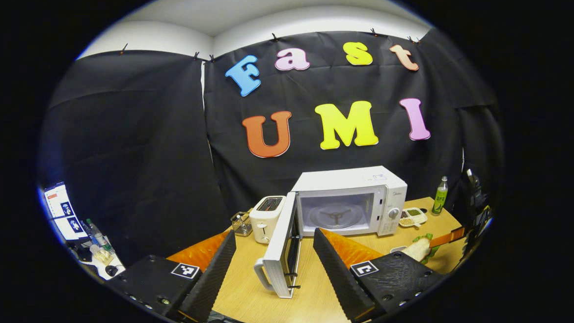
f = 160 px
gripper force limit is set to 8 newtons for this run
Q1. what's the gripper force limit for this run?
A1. 8 newtons

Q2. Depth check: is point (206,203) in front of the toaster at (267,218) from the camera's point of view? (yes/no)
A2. no

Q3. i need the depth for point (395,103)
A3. The camera is 70.7 cm from point (395,103).

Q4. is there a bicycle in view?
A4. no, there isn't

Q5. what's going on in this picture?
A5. a gripper is facing a wooden table with some kitchen appliances and other items on it, in front of black curtains with colorful letters on them.

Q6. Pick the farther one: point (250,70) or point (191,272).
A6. Point (250,70), by depth.

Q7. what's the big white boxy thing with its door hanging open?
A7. it's a microwave.

